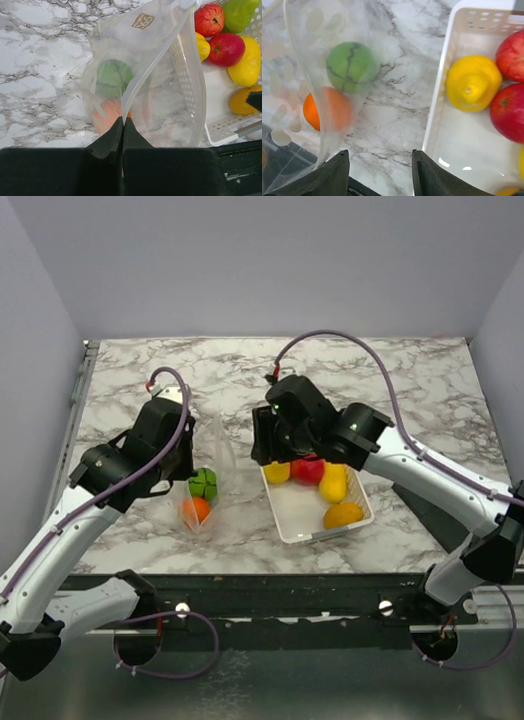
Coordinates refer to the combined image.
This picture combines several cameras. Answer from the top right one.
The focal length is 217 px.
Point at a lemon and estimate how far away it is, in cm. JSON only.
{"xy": [472, 82], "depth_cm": 24.9}
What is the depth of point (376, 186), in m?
0.409
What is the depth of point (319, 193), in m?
0.087
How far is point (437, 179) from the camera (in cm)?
9.1
